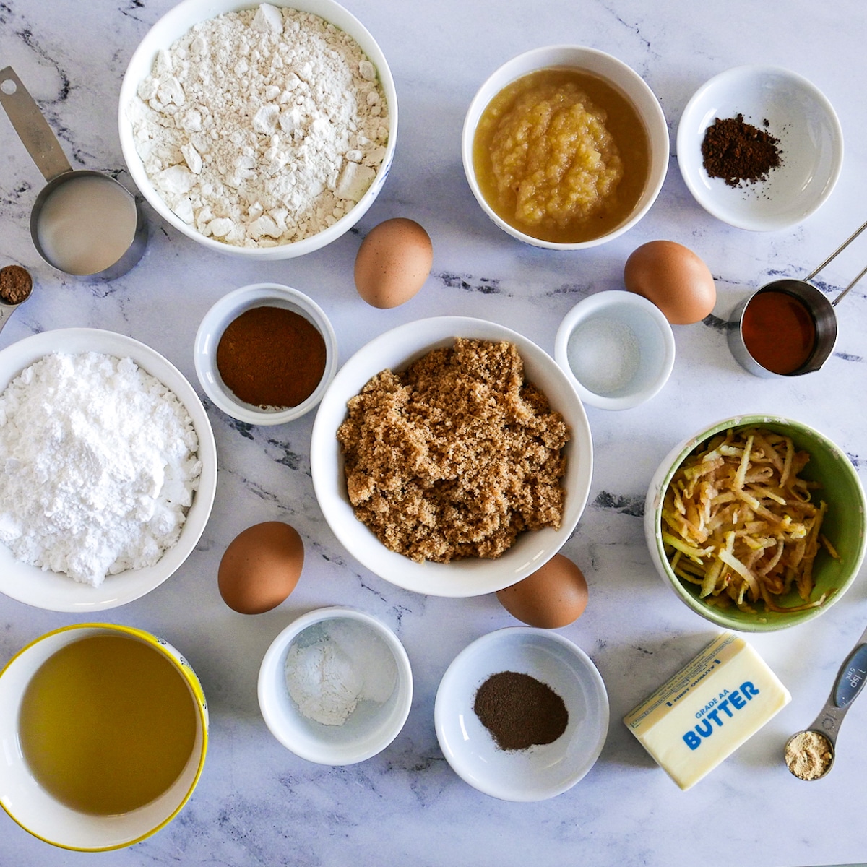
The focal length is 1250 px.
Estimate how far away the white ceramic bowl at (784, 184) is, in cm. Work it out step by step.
Opposite edges: (676, 148), (843, 148)
Physical size ≈ 9.8 cm
Size in pixels = 843 - 676 = 167 px
Distance = focal length · physical size / size in pixels = 1250 · 9.8 / 167 = 73.4 cm
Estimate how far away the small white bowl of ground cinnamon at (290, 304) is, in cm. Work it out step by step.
Opposite edges: (194, 353), (337, 353)
Physical size ≈ 8.1 cm
Size in pixels = 337 - 194 = 143 px
Distance = focal length · physical size / size in pixels = 1250 · 8.1 / 143 = 70.8 cm
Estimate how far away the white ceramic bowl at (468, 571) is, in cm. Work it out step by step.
Opposite edges: (310, 456), (592, 456)
Physical size ≈ 15.2 cm
Size in pixels = 592 - 310 = 282 px
Distance = focal length · physical size / size in pixels = 1250 · 15.2 / 282 = 67.4 cm
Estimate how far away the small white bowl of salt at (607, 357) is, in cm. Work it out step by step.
Opposite edges: (554, 350), (675, 350)
Physical size ≈ 7.0 cm
Size in pixels = 675 - 554 = 121 px
Distance = focal length · physical size / size in pixels = 1250 · 7.0 / 121 = 72.3 cm
